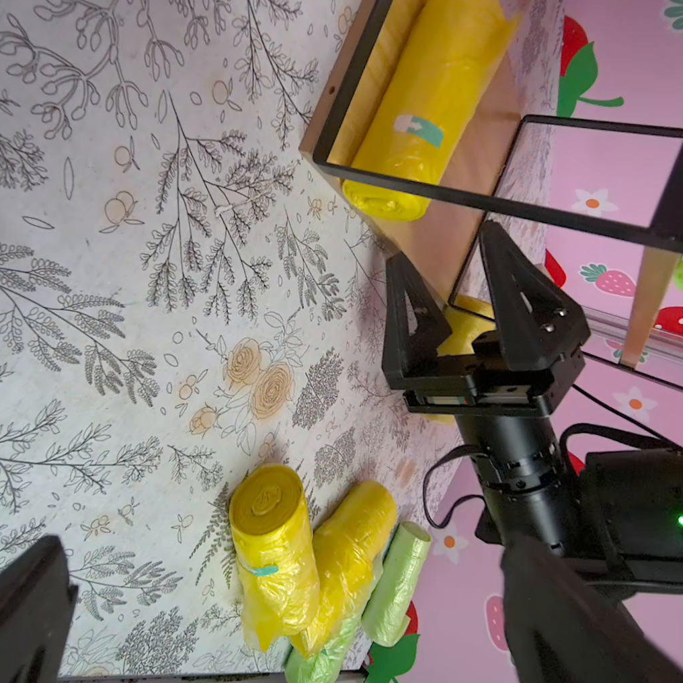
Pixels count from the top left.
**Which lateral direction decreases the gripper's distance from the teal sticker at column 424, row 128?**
right

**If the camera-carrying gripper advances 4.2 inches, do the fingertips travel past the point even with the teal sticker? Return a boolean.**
False

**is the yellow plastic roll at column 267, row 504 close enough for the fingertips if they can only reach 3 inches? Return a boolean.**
False

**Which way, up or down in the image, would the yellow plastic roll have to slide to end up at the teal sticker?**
up

